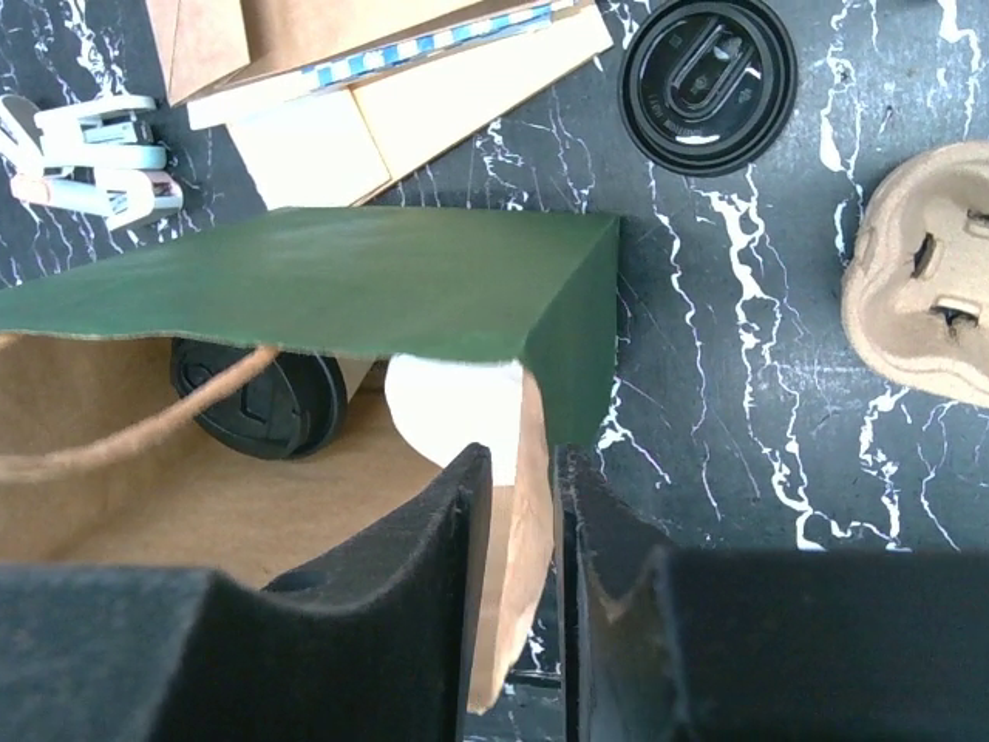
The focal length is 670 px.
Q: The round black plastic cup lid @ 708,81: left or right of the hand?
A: Right.
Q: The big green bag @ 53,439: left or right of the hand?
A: Left.
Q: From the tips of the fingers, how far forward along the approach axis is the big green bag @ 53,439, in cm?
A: 8.1 cm.
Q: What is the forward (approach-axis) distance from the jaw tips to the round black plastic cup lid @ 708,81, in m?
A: 0.237 m.
